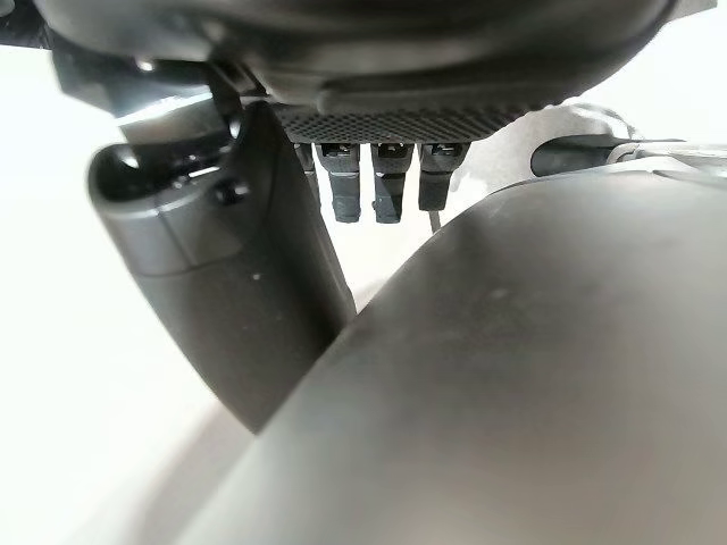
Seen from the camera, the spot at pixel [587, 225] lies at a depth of 3.6 in.
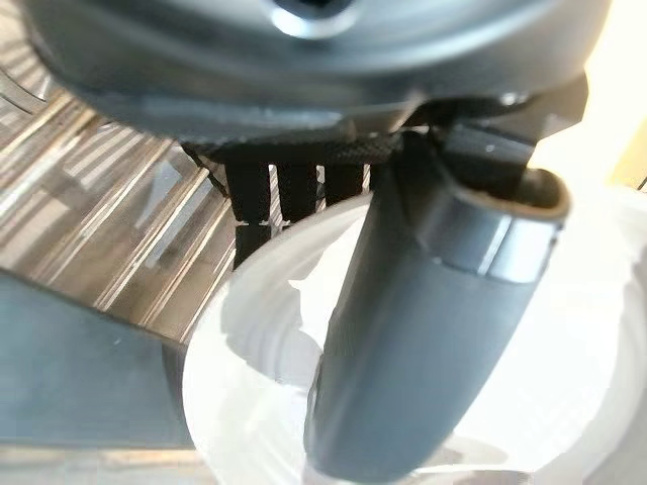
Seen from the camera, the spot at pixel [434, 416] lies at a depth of 2.7 in.
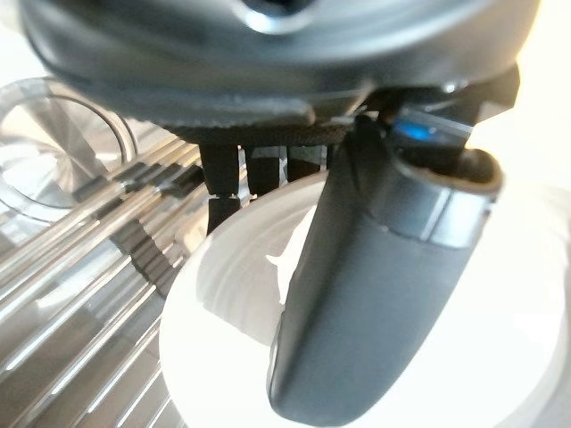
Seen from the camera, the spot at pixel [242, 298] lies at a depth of 4.9 in.
